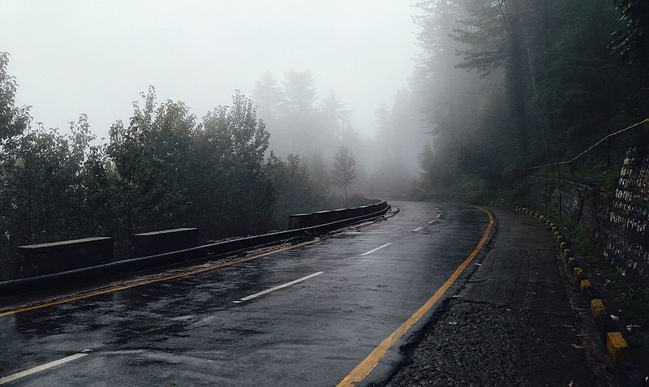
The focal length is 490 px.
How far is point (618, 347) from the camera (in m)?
5.730
